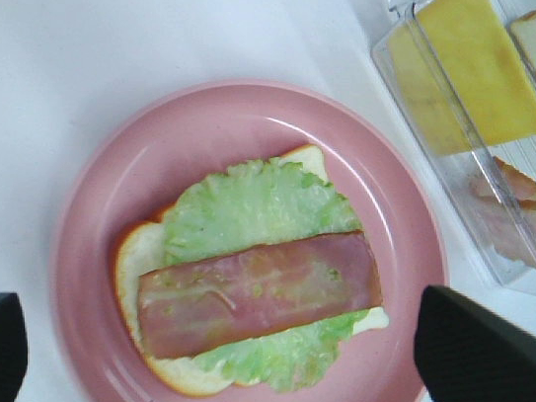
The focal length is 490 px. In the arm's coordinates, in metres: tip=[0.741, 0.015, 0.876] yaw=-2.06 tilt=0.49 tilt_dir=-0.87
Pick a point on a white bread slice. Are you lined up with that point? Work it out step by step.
White bread slice: pixel (140, 251)
Going straight down, the gripper lands at: (167, 283)
Gap right in the image: about -0.013 m
Gap up in the image: about 0.014 m
Image right, in the arm's axes = (cos(yaw), sin(yaw)) = (cos(-2.06), sin(-2.06)) = (-0.470, -0.883)
Image up, in the arm's axes = (-sin(yaw), cos(yaw)) = (0.883, -0.470)
Move = gap right * image right + gap up * image up = -0.013 * (-0.470, -0.883) + 0.014 * (0.883, -0.470) = (0.018, 0.005) m
New position = tip + move = (0.741, 0.015) + (0.018, 0.005) = (0.759, 0.020) m
Distance to move = sqrt(0.018^2 + 0.005^2) = 0.019 m
Lined up (within 0.02 m)? 0.019 < 0.02, so yes
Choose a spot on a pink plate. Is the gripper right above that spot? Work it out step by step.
Pink plate: pixel (204, 128)
Going straight down, the gripper lands at: (167, 283)
Gap right in the image: about 0.021 m
Gap up in the image: about 0.082 m
Image right, in the arm's axes = (cos(yaw), sin(yaw)) = (cos(-2.06), sin(-2.06)) = (-0.470, -0.883)
Image up, in the arm's axes = (-sin(yaw), cos(yaw)) = (0.883, -0.470)
Move = gap right * image right + gap up * image up = 0.021 * (-0.470, -0.883) + 0.082 * (0.883, -0.470) = (0.063, -0.057) m
New position = tip + move = (0.741, 0.015) + (0.063, -0.057) = (0.804, -0.042) m
Distance to move = sqrt(0.063^2 + (-0.057)^2) = 0.085 m
Lined up (within 0.02 m)? 0.085 >= 0.02, so no
